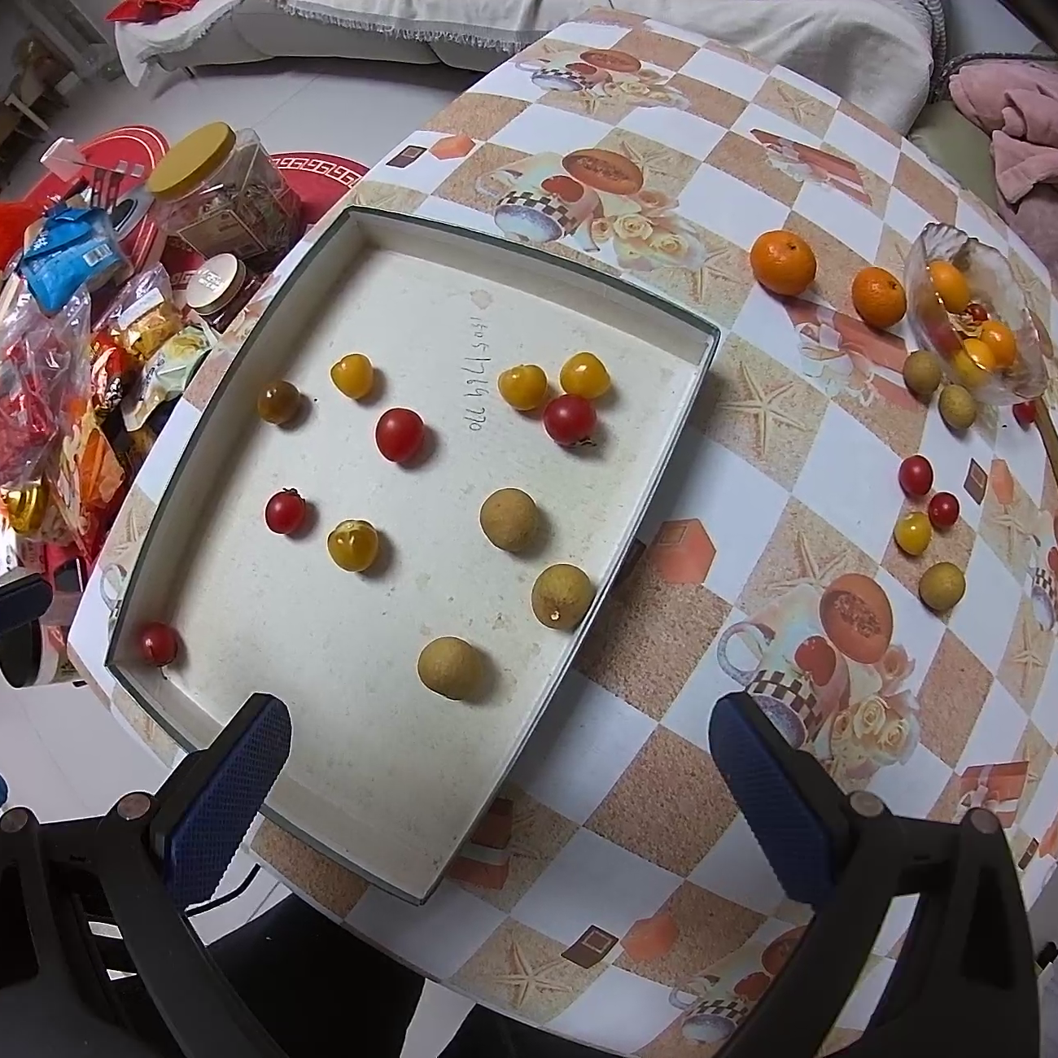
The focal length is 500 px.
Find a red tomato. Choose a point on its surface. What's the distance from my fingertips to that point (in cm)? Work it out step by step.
Where the fingertips would meet: pixel (502, 693), depth ≈ 12.9 cm
Red tomato: pixel (399, 431), depth ≈ 21.5 cm
Forward = object depth − fingertip depth = 21.5 − 12.9 = 8.6 cm
Right of the fingertips ≈ -4.5 cm
Down from the fingertips ≈ -9.2 cm
Straight-line distance = √(forward² + right² + down²) = √(8.6² + (-4.5)² + (-9.2)²) = 13.4 cm
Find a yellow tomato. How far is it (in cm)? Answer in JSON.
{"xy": [521, 387], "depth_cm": 21.7}
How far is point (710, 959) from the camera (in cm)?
19.5
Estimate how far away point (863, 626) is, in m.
0.206
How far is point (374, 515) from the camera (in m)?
0.233
